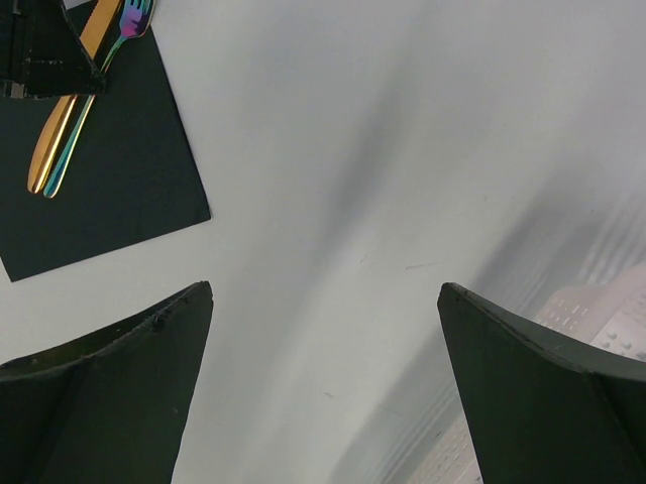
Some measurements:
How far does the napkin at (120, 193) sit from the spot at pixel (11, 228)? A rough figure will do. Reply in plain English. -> Somewhere around 11 cm.
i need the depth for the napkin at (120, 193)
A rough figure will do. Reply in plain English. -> Close to 34 cm.
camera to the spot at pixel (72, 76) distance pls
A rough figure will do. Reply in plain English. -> 29 cm, roughly.
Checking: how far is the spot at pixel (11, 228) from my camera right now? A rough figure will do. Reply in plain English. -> Roughly 35 cm.
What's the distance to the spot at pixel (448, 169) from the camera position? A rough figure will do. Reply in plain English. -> 32 cm from the camera.
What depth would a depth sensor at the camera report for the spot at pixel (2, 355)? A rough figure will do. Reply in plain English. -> It's about 37 cm away.
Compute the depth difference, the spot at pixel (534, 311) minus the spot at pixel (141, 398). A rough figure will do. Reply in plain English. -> 24 cm farther.
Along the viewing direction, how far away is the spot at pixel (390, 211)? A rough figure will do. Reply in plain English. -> Looks like 33 cm.
